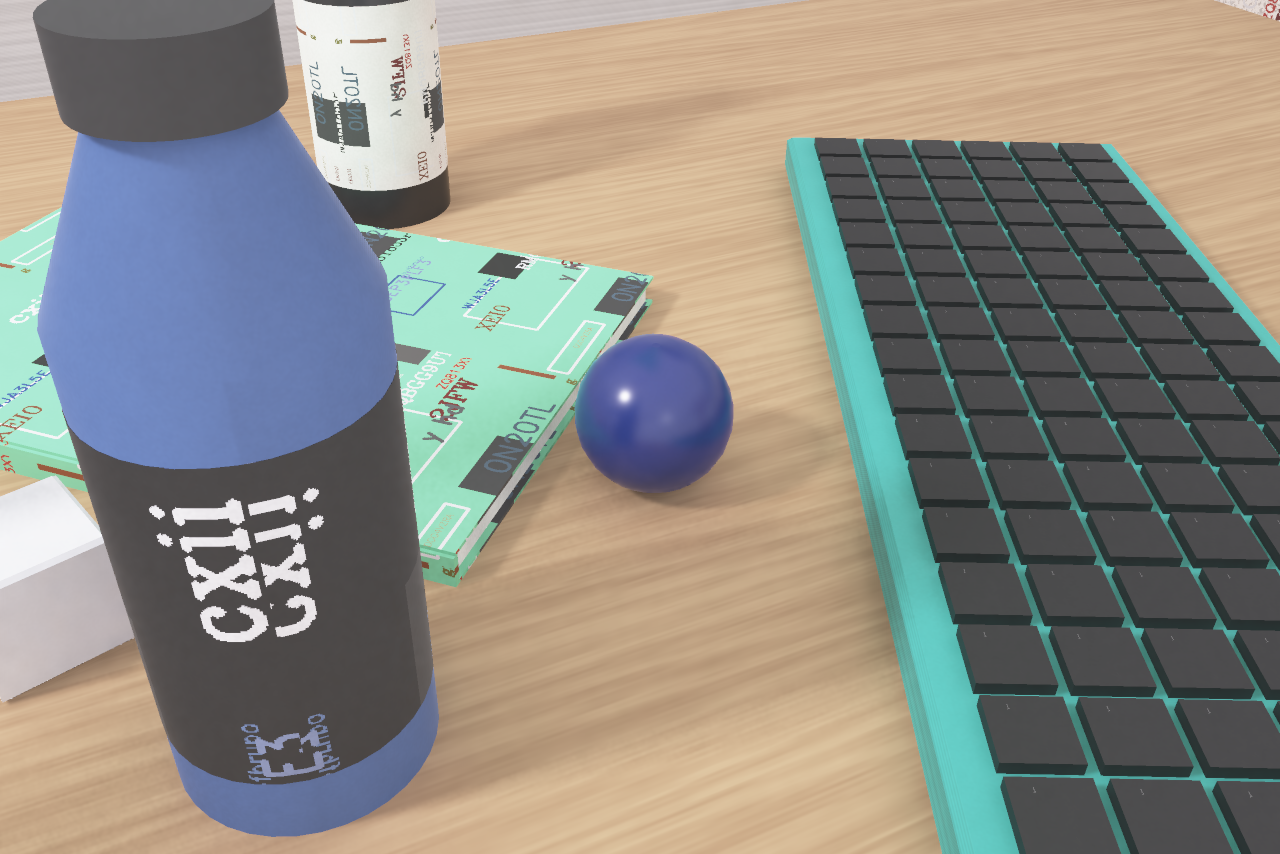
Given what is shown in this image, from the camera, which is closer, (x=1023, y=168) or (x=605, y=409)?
(x=605, y=409)

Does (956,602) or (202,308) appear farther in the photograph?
(956,602)

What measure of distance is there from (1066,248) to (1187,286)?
39 millimetres

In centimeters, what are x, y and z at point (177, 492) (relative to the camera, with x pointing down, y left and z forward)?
(0.9, 6.7, 17.0)

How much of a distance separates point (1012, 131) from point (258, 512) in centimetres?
42.8

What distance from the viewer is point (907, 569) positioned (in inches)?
10.16

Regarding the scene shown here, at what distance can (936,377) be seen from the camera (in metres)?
0.32

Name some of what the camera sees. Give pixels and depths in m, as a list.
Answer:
- keyboard (1057, 490): 0.277 m

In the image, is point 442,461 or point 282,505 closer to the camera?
point 282,505

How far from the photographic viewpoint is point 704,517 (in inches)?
11.56

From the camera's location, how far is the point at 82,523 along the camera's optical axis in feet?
0.80

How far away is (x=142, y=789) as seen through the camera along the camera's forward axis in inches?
8.82

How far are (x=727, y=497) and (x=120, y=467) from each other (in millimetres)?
163

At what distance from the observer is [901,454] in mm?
293

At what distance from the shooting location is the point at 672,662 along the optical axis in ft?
0.83

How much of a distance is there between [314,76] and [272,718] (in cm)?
26.5

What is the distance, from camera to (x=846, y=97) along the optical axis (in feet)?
1.79

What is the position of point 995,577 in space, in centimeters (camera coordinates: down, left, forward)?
(3.2, -7.6, 25.2)
